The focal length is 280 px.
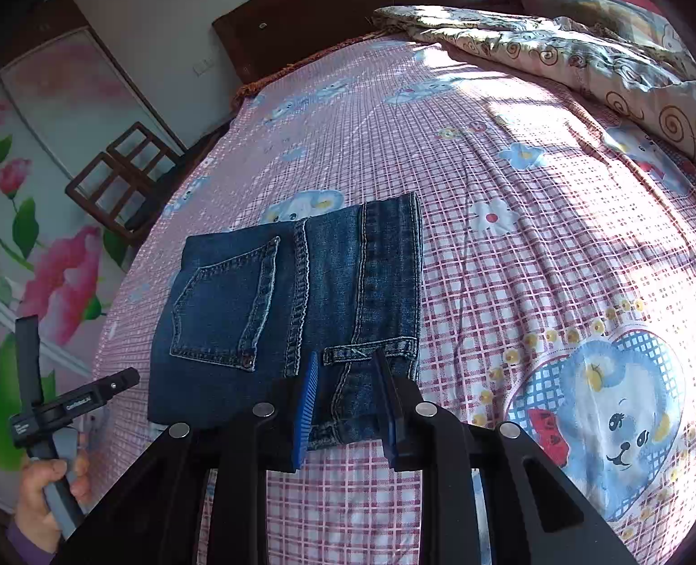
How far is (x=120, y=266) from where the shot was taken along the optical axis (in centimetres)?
119.8

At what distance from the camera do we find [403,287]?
0.180 m

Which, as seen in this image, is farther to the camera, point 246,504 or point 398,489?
point 398,489

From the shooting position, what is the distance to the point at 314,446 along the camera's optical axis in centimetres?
15.3

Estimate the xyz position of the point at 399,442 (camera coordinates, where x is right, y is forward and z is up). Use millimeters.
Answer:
(15, 68, -45)

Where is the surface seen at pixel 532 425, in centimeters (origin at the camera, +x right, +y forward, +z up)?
(11.0, 12.2, -8.4)

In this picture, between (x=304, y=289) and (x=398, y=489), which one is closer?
(x=398, y=489)

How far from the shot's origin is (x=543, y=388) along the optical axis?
5.19 inches

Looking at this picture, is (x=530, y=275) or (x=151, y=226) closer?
(x=530, y=275)

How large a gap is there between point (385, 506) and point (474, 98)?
0.540 m

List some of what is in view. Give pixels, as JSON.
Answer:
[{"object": "patterned quilt", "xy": [570, 55]}, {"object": "dark headboard", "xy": [322, 23]}]

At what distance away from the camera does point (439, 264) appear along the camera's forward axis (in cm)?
21.6

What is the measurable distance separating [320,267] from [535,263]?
0.561ft

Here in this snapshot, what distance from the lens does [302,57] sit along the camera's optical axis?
3.914 ft

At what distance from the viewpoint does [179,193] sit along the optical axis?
2.270 feet

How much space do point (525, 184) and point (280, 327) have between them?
0.262 metres

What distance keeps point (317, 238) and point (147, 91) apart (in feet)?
7.470

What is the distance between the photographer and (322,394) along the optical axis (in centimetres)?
16.0
